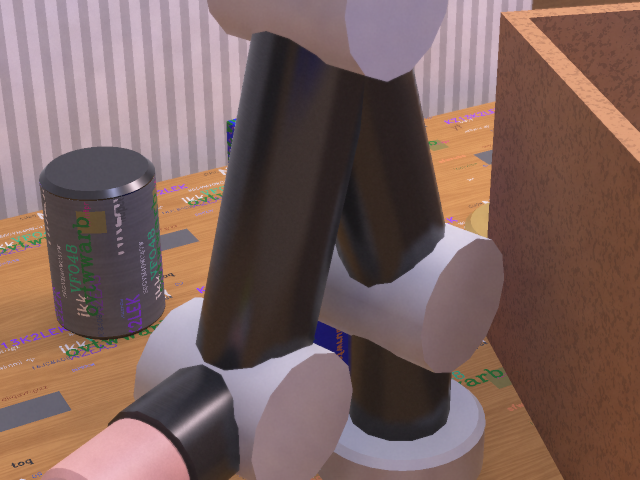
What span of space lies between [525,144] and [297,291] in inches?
8.15

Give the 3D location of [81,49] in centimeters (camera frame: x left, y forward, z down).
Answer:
(18.7, 103.9, -14.9)

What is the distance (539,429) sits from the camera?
782mm

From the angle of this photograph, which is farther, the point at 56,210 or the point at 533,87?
the point at 56,210

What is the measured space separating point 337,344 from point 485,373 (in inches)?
3.94

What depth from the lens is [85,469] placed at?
56.9cm

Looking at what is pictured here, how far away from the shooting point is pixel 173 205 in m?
1.046

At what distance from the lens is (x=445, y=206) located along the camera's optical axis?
40.94 inches

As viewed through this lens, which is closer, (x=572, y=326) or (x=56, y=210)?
(x=572, y=326)

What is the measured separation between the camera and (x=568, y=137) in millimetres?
686

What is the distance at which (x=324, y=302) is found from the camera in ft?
2.290

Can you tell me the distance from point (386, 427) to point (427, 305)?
0.317 ft

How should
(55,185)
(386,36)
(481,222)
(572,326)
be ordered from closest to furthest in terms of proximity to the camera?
1. (386,36)
2. (572,326)
3. (55,185)
4. (481,222)

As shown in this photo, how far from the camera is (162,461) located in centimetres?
58.6

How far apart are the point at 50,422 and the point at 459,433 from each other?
0.249 metres

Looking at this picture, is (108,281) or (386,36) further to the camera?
(108,281)

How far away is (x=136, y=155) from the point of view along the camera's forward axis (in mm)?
869

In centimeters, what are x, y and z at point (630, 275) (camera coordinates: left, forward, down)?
(-14.5, 62.2, 1.7)

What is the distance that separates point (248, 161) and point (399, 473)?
0.689ft

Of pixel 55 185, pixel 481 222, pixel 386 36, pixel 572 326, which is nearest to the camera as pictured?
pixel 386 36

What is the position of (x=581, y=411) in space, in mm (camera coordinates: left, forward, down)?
(-139, 707, 91)

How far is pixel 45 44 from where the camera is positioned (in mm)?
1022

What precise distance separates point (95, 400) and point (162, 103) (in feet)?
1.144
